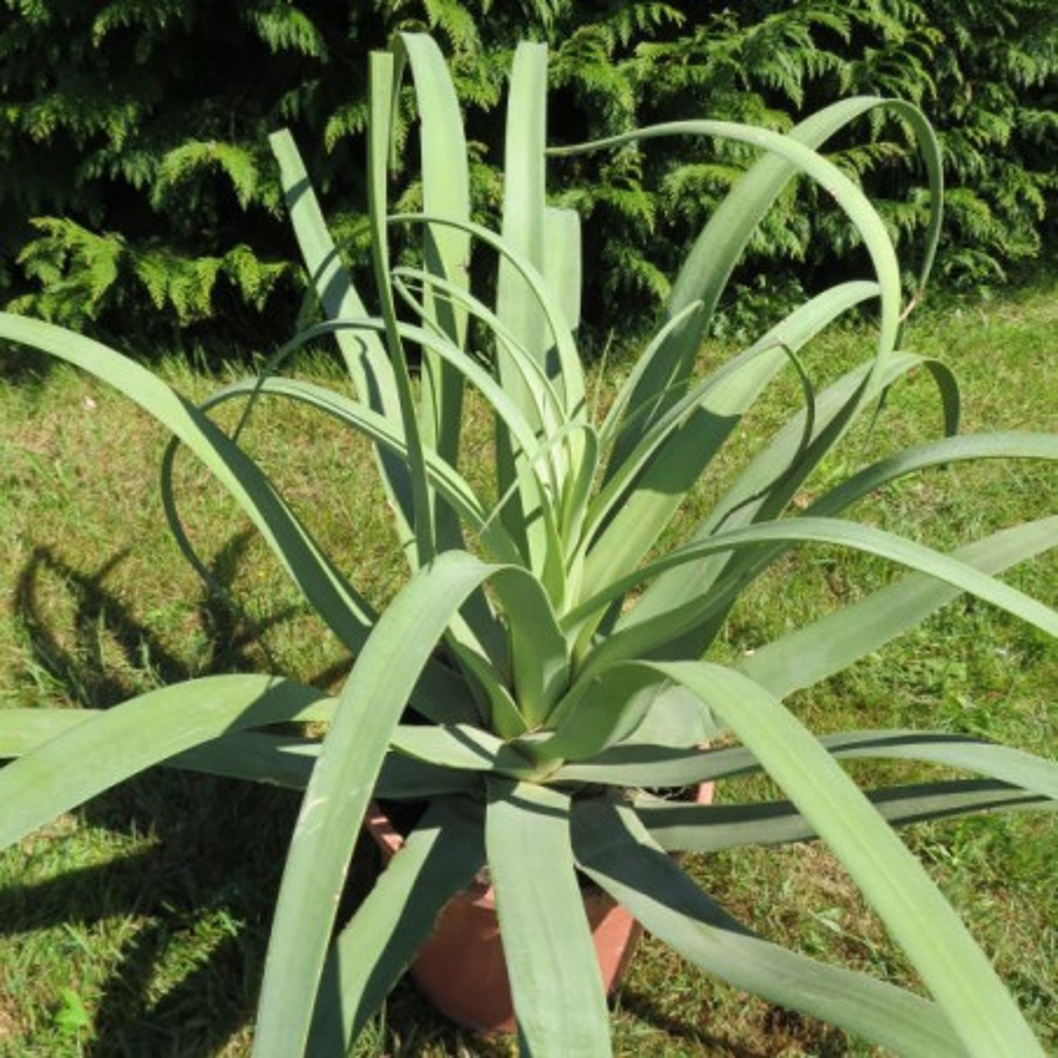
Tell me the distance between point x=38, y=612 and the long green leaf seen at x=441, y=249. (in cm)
~77.2 centimetres.

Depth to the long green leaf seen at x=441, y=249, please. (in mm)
~1707 millimetres.

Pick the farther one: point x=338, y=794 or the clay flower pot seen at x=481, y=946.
The clay flower pot seen at x=481, y=946.

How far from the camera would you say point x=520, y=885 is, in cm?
~147.9 centimetres.

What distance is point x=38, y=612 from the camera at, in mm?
~2173 millimetres.

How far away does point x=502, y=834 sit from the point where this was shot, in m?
~1.543 metres.

